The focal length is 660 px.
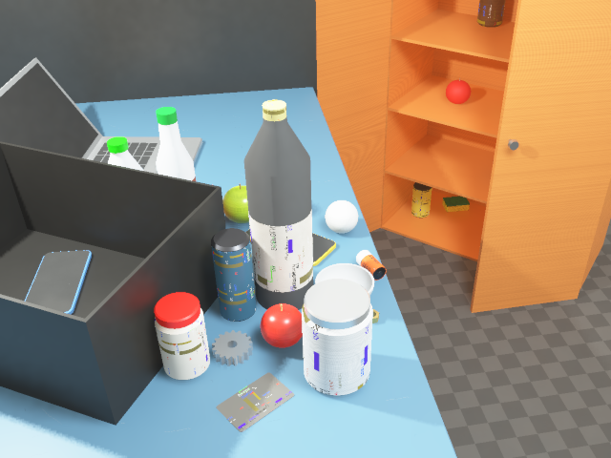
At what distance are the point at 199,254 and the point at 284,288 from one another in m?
0.129

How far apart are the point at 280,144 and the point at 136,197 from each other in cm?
29.6

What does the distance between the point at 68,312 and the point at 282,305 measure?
325 millimetres

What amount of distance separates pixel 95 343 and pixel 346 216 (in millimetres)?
489

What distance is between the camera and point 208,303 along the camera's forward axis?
3.215ft

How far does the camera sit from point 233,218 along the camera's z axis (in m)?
1.141

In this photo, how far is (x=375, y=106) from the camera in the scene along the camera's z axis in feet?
6.660

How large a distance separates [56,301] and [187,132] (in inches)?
23.13

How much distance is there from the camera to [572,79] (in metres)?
1.549

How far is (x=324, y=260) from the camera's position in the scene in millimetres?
1073

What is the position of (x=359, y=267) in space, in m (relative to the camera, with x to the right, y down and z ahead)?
(0.083, 0.059, 1.003)

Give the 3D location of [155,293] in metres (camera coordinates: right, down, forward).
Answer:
(-0.189, 0.081, 0.835)

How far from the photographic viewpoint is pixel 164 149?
1031mm

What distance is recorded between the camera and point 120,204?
1036 mm

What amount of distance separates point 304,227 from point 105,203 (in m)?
0.348

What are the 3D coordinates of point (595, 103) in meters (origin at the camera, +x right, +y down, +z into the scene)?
(0.719, -0.312, 1.596)

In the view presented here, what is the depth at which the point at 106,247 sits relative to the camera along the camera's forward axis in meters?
1.107

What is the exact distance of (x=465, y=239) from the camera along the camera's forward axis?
7.337ft
